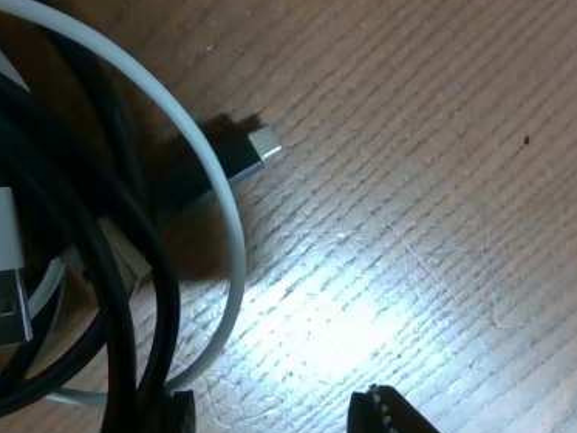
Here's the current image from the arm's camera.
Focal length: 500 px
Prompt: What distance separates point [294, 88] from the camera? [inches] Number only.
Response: 4.6

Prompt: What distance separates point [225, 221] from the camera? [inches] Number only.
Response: 4.3

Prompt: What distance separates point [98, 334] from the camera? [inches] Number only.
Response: 4.2

